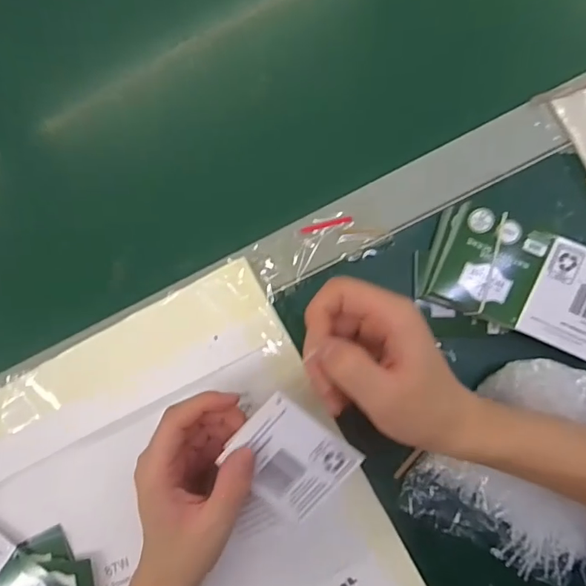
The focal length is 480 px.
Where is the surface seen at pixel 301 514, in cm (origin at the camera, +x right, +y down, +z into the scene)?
(0.5, 14.3, 29.9)

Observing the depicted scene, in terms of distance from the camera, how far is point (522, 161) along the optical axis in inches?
14.70

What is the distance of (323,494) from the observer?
29.7cm

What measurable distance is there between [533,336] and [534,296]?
0.093 ft

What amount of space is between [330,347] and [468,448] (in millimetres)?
103

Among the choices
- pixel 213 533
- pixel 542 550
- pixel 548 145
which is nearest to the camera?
pixel 213 533

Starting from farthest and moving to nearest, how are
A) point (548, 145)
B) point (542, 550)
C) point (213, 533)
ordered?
point (548, 145) → point (542, 550) → point (213, 533)

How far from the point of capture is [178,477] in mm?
296

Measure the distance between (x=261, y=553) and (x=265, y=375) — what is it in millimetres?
135

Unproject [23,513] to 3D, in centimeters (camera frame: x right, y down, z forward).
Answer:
(-21.2, 17.3, 35.1)

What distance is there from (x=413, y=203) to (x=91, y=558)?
1.214 ft

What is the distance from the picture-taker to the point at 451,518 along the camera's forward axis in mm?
346

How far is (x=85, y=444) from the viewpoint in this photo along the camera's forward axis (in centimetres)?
35.3

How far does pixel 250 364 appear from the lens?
14.20 inches

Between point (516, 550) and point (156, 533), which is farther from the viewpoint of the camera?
point (516, 550)

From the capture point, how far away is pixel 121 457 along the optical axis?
357mm

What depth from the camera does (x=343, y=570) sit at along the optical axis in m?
0.346

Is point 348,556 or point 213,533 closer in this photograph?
point 213,533

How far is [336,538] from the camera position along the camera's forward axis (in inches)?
13.61

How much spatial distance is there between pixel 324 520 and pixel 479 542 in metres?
0.114

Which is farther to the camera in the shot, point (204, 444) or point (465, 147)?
point (465, 147)

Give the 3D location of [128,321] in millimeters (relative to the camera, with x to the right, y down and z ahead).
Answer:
(-131, 23, 371)

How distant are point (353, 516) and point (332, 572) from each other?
46 millimetres
